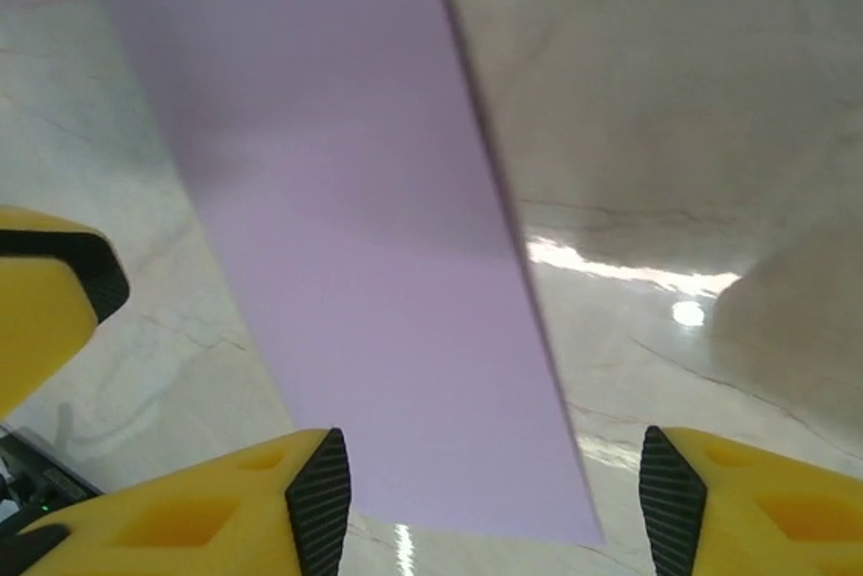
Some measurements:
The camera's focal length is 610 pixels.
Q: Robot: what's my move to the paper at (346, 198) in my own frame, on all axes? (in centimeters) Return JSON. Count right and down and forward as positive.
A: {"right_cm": -3, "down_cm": -2, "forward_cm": 6}
